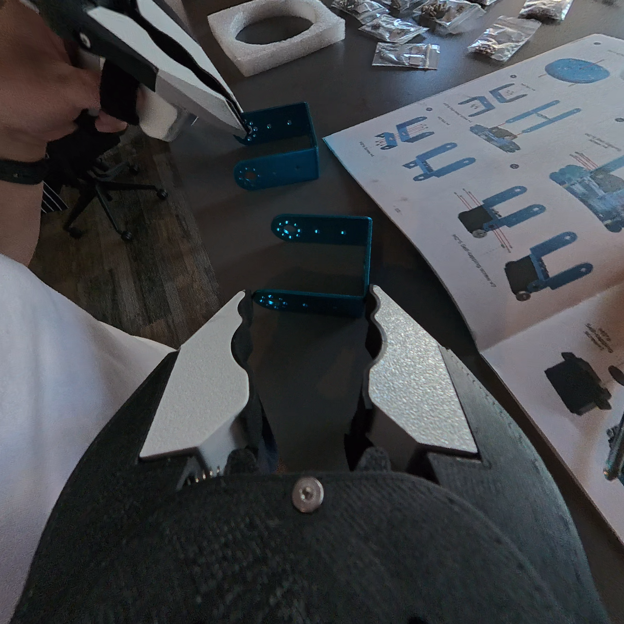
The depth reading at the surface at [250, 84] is 26.3 cm.
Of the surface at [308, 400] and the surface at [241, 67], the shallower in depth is the surface at [308, 400].
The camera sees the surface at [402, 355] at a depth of 8.9 cm.
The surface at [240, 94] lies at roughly 25.8 cm from the camera.
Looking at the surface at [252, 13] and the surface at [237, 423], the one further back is the surface at [252, 13].
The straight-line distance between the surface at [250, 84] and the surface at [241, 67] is 1.9 cm.
